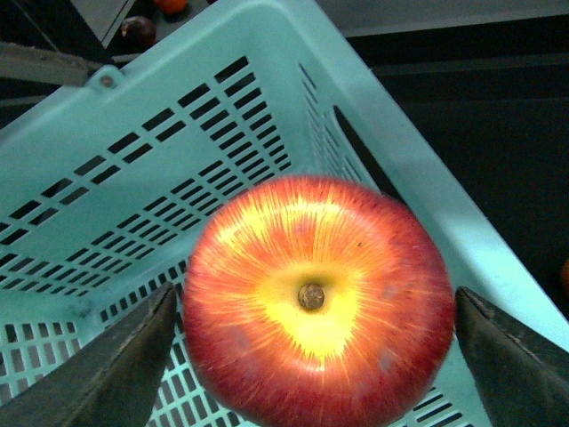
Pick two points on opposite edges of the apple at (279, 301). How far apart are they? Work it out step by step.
True size ≈ 6.7 cm
Edge pixels: (183, 301), (453, 301)
Size in the image = 453 - 183 = 270 px
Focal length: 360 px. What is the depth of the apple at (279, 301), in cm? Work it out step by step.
Distance from the camera = focal length · true size / size in the image = 360 · 6.7 / 270 = 8.9 cm
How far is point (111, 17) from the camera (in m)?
0.922
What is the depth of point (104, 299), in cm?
37.4
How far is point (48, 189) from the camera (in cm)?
24.7
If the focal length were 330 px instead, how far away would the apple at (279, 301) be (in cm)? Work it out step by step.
Distance from the camera = focal length · true size / size in the image = 330 · 6.7 / 270 = 8.2 cm
